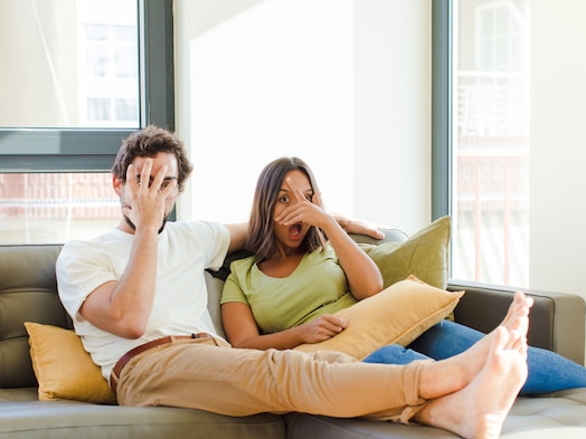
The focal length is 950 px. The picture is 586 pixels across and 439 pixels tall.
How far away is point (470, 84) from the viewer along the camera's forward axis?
3.90m

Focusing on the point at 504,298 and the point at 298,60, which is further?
the point at 298,60

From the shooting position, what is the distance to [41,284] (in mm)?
2698

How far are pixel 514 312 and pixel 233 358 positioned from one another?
692 millimetres

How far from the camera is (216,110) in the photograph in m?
3.69

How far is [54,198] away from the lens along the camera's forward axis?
366cm

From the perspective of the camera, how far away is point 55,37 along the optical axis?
3659 mm

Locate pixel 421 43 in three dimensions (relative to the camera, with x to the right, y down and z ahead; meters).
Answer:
(0.55, -0.76, 4.07)

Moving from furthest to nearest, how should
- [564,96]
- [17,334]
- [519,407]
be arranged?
1. [564,96]
2. [17,334]
3. [519,407]

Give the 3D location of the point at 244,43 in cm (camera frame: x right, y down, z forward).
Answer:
(-19, -69, 372)

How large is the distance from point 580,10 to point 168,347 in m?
1.72

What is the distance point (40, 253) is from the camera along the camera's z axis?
2.74 metres

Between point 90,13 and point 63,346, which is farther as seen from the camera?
point 90,13

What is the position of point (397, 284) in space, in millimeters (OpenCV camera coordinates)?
(294, 182, 2655)

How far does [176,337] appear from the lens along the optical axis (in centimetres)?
251

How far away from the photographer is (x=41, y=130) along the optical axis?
3590 millimetres

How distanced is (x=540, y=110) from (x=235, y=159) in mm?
1193

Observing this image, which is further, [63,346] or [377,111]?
[377,111]

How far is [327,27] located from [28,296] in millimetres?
1799

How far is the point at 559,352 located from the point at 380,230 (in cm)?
85

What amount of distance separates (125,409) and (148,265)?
45cm

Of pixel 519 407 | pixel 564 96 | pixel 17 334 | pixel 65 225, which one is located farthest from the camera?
pixel 65 225

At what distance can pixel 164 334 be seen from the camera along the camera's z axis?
99.5 inches
